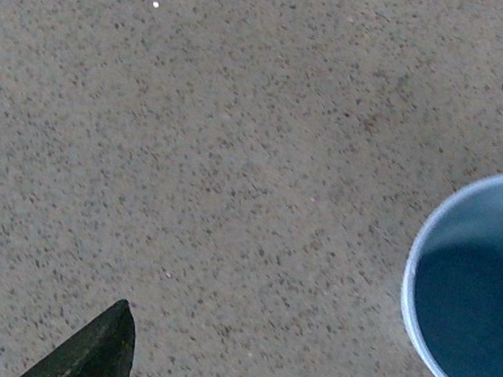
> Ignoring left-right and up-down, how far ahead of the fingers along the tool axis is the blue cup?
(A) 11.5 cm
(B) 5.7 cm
(A) 11.5 cm
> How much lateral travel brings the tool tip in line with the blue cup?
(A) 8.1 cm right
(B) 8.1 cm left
(A) 8.1 cm right
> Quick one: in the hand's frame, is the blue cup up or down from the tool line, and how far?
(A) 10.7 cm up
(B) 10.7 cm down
(B) 10.7 cm down
